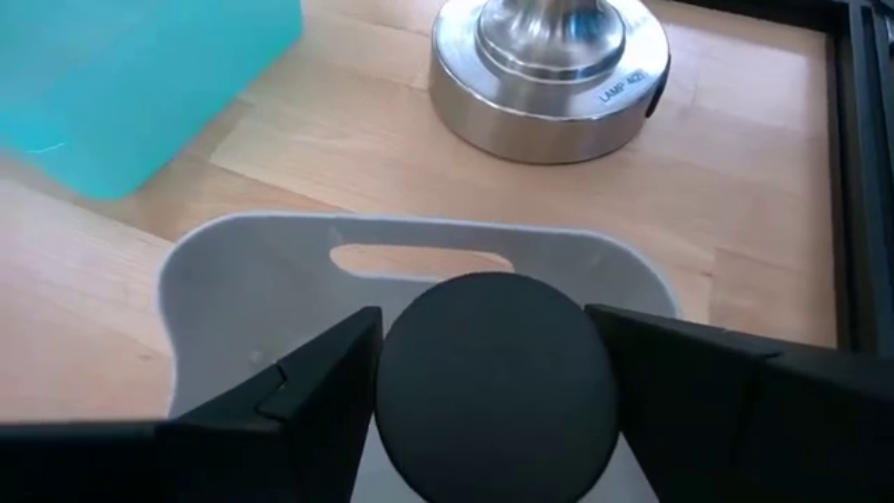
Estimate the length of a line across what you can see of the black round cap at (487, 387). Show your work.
Actual size ≈ 4.2 cm
Endpoints: (377, 387), (615, 387)
Size in the image = 615 − 377 = 238 px
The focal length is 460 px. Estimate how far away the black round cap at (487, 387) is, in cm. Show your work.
Depth = focal length × actual size ÷ size in the image = 460 × 4.2 ÷ 238 = 8.1 cm
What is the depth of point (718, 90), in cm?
26.8
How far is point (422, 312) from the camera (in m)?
0.085
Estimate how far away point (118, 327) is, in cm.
19.8
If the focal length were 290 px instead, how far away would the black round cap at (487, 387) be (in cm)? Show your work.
Depth = focal length × actual size ÷ size in the image = 290 × 4.2 ÷ 238 = 5.1 cm
